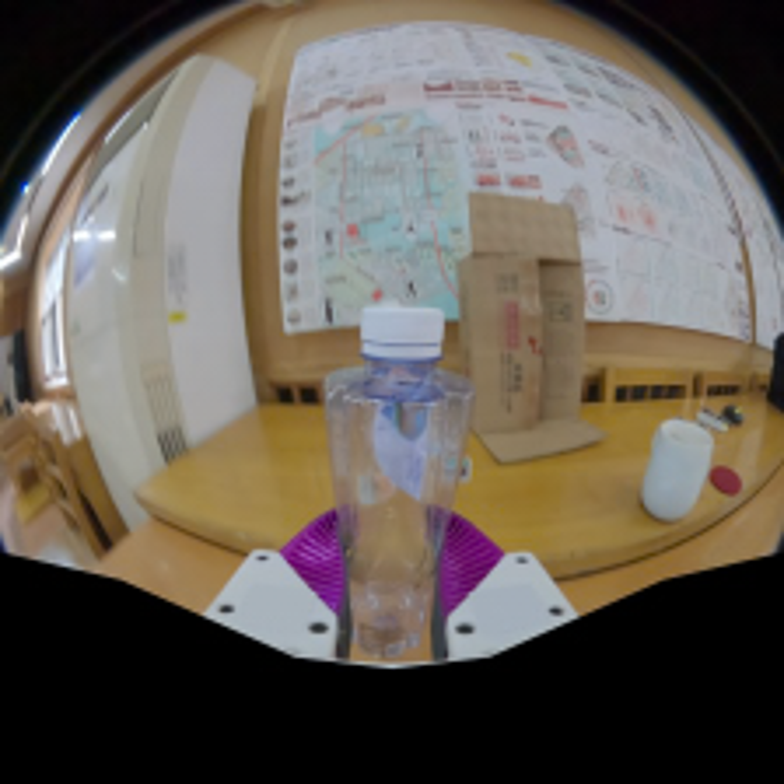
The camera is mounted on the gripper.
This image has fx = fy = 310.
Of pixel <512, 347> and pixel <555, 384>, pixel <555, 384> is lower.
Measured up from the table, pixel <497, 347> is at 0.15 m.
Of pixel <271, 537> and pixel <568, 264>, pixel <568, 264> is higher.
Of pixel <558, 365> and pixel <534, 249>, pixel <534, 249> is higher.
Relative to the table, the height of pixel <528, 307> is 0.22 m.
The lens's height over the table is 0.22 m.
